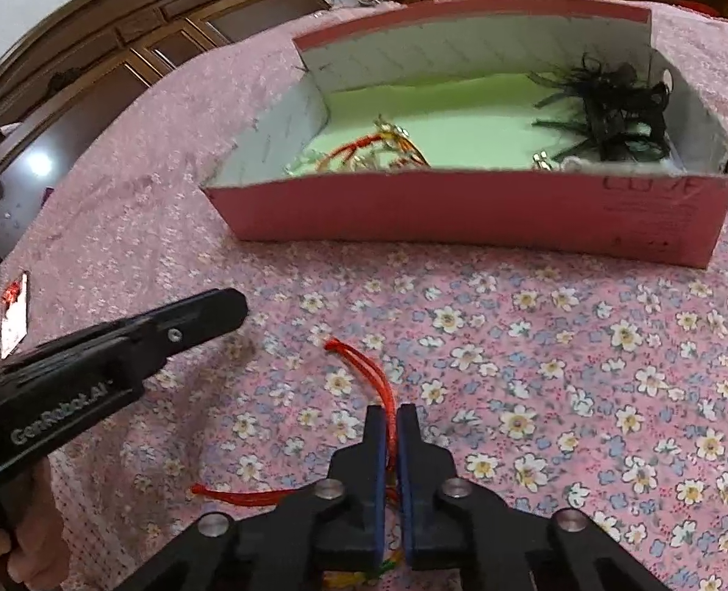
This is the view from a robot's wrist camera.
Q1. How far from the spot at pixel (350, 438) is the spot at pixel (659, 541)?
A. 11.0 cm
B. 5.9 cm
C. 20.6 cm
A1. A. 11.0 cm

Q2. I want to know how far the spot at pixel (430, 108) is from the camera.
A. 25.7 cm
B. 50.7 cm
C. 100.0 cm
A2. A. 25.7 cm

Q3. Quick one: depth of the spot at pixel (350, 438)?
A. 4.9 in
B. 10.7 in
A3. A. 4.9 in

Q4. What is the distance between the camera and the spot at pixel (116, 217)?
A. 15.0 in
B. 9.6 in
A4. A. 15.0 in

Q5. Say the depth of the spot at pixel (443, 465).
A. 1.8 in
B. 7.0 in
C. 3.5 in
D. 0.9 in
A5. C. 3.5 in

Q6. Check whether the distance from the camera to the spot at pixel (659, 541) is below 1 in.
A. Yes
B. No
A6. B. No

